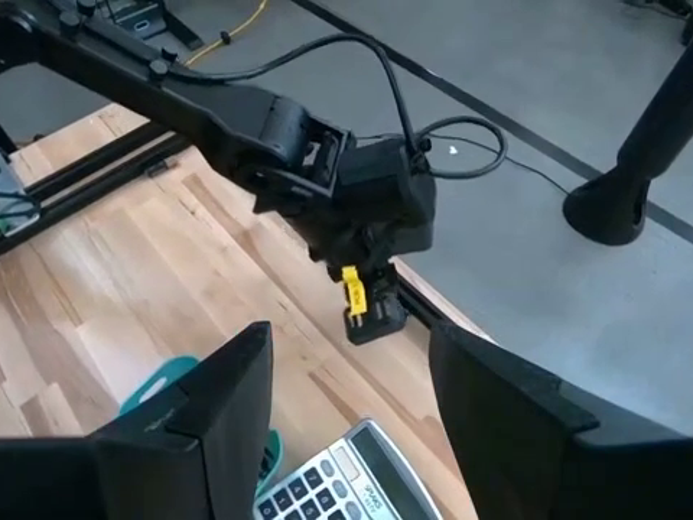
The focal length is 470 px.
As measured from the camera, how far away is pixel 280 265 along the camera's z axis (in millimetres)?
593

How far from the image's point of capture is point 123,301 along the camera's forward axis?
561mm

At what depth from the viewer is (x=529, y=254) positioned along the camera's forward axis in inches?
64.78

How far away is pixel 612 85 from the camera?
2146 mm

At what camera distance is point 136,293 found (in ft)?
1.858

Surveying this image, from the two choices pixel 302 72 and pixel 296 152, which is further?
pixel 302 72

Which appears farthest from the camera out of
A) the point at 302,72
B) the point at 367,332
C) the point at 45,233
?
the point at 302,72

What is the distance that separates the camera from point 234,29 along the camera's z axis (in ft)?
7.675

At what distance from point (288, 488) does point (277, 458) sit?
0.031 m

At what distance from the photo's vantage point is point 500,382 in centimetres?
7.7

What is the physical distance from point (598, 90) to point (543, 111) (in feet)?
1.004

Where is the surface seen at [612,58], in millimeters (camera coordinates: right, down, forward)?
(1231, -936, 2258)

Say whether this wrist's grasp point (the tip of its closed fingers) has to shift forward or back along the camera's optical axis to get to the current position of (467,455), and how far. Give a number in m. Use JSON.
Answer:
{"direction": "back", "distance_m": 0.022}

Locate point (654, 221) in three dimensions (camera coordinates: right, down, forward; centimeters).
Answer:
(108.7, -13.5, 173.1)

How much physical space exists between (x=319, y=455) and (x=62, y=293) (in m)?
0.382

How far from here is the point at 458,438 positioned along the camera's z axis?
92 mm

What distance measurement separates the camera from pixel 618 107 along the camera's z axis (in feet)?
6.782

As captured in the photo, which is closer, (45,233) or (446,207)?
(45,233)

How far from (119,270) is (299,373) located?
0.276 metres

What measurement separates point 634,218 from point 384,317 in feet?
4.964

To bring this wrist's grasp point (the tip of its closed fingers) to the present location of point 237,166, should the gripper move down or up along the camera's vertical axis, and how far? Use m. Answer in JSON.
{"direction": "up", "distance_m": 0.091}

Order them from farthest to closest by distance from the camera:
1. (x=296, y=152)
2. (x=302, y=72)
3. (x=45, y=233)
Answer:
(x=302, y=72)
(x=45, y=233)
(x=296, y=152)

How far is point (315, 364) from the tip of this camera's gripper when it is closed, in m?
0.423

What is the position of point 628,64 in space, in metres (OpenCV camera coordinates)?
(1.290, -0.899, 2.237)

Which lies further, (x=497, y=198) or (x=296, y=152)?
(x=497, y=198)

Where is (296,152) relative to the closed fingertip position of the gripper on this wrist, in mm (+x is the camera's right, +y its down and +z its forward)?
(-42, -103, 255)

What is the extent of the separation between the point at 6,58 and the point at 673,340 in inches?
68.33
